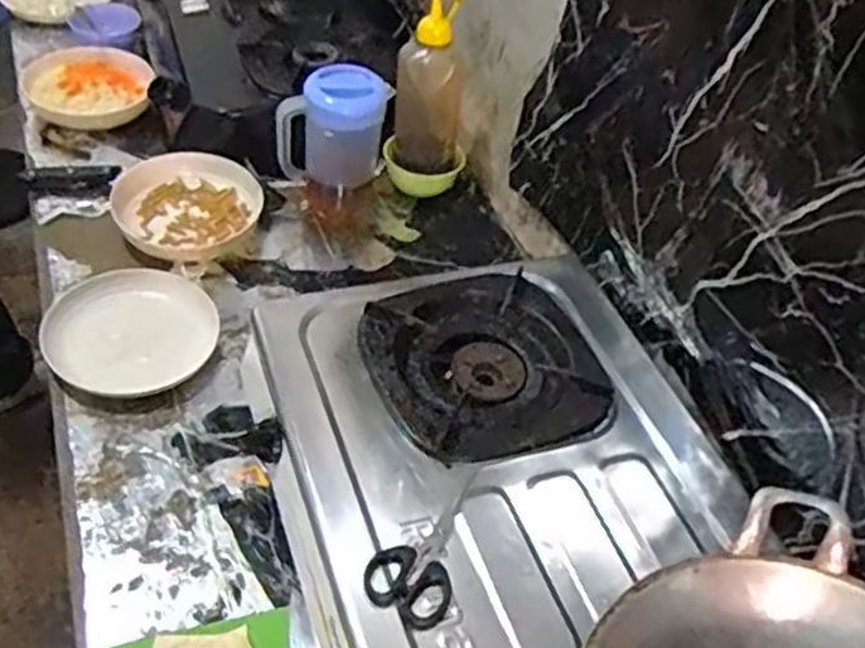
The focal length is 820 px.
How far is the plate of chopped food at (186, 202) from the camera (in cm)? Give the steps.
Edge pixels: (109, 208), (263, 208)
Physical size ≈ 19.7 cm
Apparent size = 263 - 109 = 154 px
Depth = focal length * physical size / apparent size = 820 * 19.7 / 154 = 104.9 cm
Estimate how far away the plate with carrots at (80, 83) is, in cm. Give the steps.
Edge pixels: (20, 81), (153, 80)
Physical size ≈ 19.4 cm
Apparent size = sqrt((153 - 20)^2 + (81 - 80)^2) = 133 px
Depth = focal length * physical size / apparent size = 820 * 19.4 / 133 = 119.6 cm
